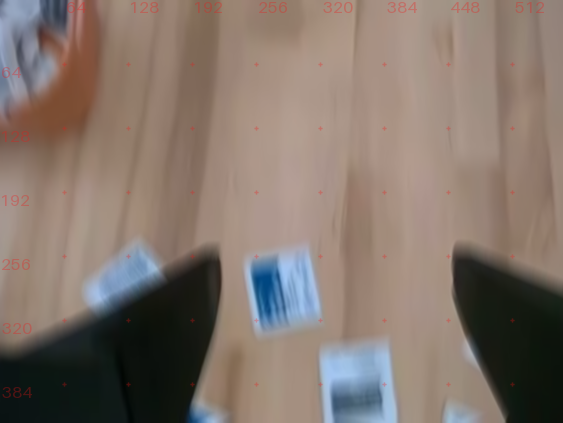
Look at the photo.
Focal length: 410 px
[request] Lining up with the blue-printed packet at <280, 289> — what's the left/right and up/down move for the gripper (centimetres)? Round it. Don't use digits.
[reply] Left by three centimetres; down by ten centimetres
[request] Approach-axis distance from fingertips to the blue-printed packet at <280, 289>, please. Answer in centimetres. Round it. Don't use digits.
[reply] Sixteen centimetres
